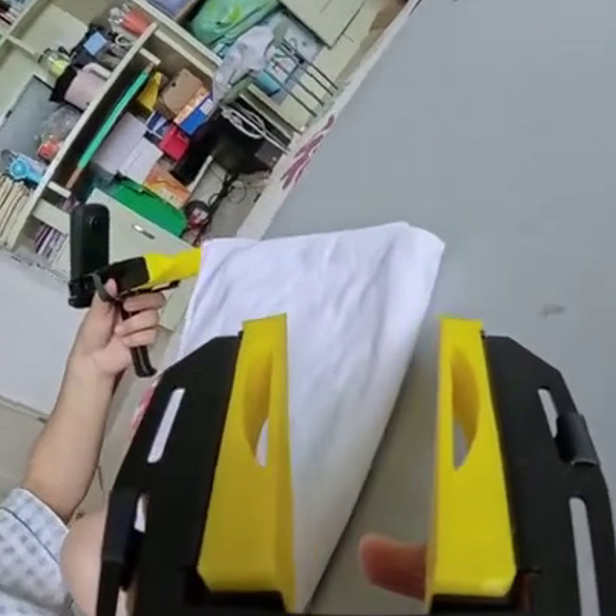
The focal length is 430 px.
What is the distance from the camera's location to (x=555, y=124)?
206 mm

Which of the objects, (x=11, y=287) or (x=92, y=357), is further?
(x=11, y=287)

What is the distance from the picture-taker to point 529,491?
6.6 centimetres

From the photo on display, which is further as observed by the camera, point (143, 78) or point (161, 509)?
point (143, 78)

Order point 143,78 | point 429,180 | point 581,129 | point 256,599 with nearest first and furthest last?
point 256,599
point 581,129
point 429,180
point 143,78

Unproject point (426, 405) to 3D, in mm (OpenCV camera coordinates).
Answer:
(55, 45, 192)

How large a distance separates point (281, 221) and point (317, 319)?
16.6 centimetres

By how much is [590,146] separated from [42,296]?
2.848 metres

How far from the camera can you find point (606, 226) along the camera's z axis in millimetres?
158

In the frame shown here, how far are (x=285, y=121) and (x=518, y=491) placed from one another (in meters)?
2.302

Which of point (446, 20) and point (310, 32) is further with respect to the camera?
point (310, 32)

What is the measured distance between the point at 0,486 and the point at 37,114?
1.856 m

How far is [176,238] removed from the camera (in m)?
2.150

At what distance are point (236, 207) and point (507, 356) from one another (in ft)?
7.743

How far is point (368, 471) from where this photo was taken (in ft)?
0.651

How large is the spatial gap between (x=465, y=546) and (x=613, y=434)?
10.0 centimetres

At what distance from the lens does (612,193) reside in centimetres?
16.2

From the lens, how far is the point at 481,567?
56 mm

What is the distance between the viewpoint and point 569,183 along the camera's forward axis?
0.601 feet

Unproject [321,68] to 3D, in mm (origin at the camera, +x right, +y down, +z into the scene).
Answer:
(45, -1301, 2155)

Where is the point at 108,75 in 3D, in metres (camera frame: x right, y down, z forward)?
(-0.984, -1.112, 1.820)

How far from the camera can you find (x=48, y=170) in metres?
1.742

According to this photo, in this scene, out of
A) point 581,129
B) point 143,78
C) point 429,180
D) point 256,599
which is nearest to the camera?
point 256,599
